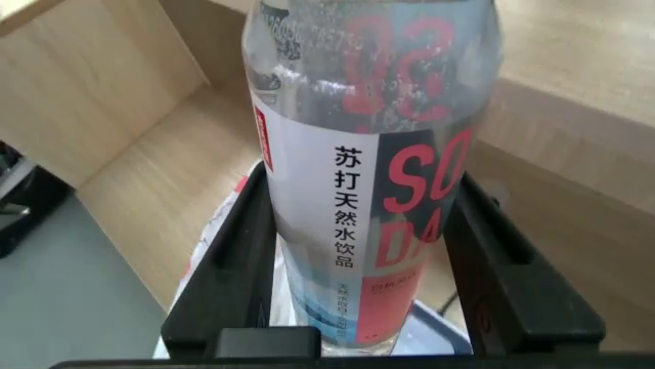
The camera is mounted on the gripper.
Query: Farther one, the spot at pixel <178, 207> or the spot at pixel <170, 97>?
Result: The spot at pixel <170, 97>
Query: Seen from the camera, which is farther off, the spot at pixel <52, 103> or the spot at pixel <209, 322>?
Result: The spot at pixel <52, 103>
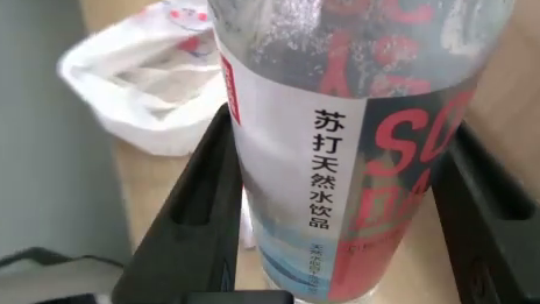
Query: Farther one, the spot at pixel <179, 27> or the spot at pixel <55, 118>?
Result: The spot at pixel <55, 118>
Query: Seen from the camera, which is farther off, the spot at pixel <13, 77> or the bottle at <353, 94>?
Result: The spot at pixel <13, 77>
